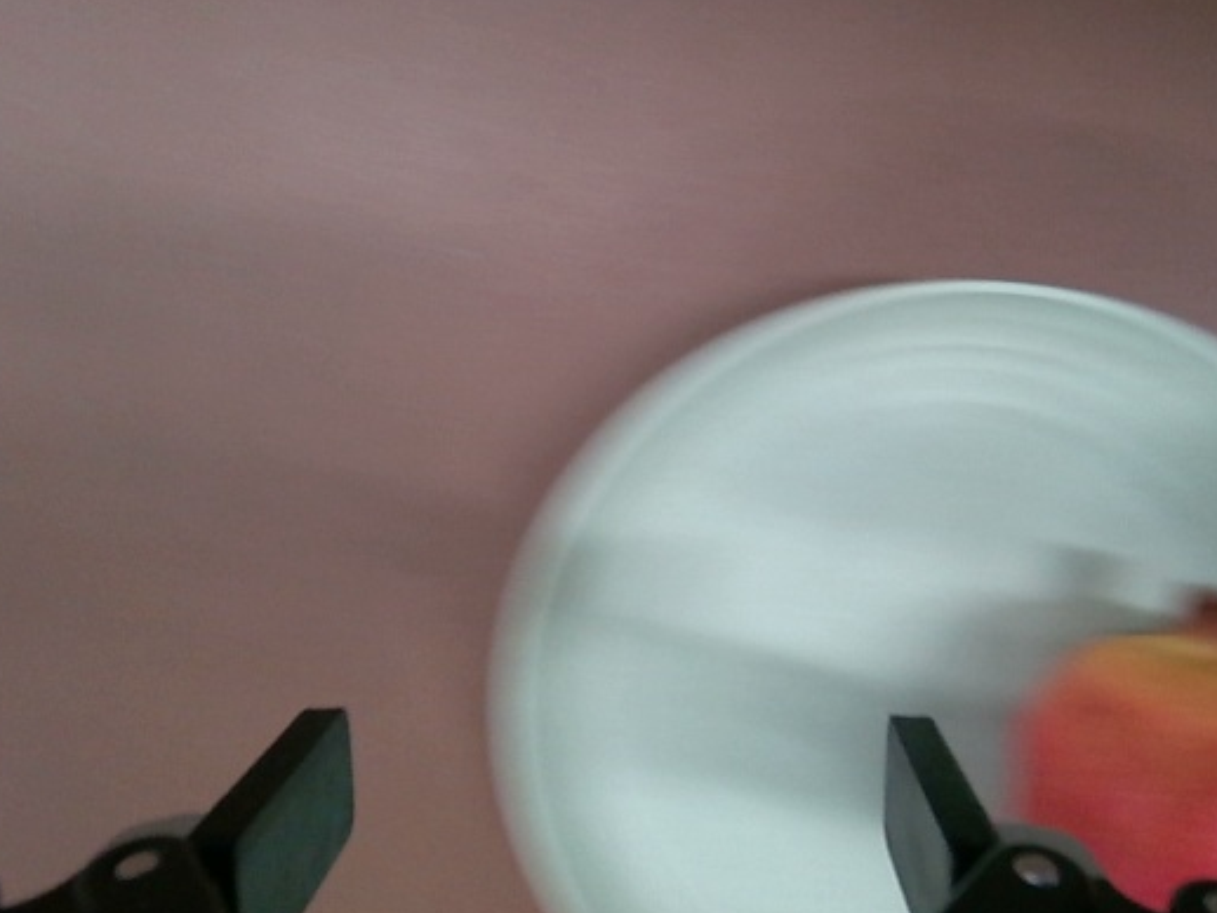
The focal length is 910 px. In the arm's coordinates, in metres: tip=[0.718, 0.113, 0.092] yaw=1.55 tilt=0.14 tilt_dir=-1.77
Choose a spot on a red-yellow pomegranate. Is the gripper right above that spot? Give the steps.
Red-yellow pomegranate: pixel (1194, 754)
Going straight down, the gripper lands at: (689, 592)
Gap right in the image ≈ 0.112 m
Gap up in the image ≈ -0.017 m
Image right, in the arm's axes = (cos(yaw), sin(yaw)) = (cos(1.55), sin(1.55)) = (0.021, 1.000)
Image up, in the arm's axes = (-sin(yaw), cos(yaw)) = (-1.000, 0.021)
Move = gap right × image right + gap up × image up = 0.112 × (0.021, 1.000) + (-0.017) × (-1.000, 0.021) = (0.019, 0.112) m
New position = tip + move = (0.718, 0.113) + (0.019, 0.112) = (0.737, 0.225) m
Distance to move = √(0.019² + 0.112²) = 0.114 m
Lined up (within 0.02 m)? 0.114 ≥ 0.02, so no
